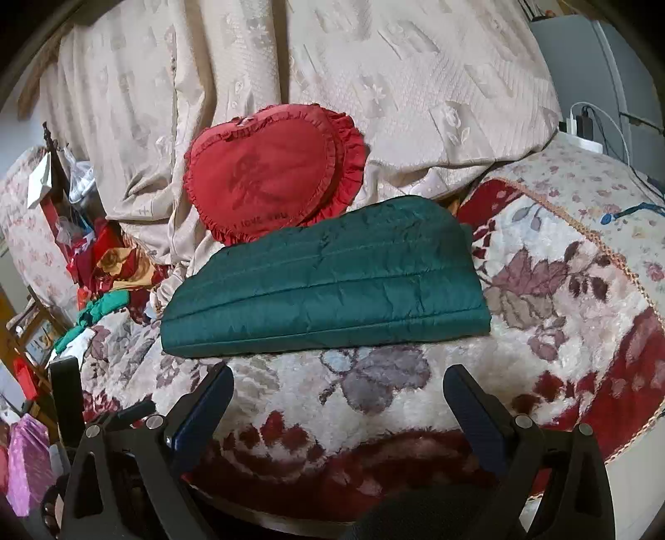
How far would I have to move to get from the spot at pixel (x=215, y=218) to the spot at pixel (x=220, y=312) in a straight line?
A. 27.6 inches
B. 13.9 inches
B
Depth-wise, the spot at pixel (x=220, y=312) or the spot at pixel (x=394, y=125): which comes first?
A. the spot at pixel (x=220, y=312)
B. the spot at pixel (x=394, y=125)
A
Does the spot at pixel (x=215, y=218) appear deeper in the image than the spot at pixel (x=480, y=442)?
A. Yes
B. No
A
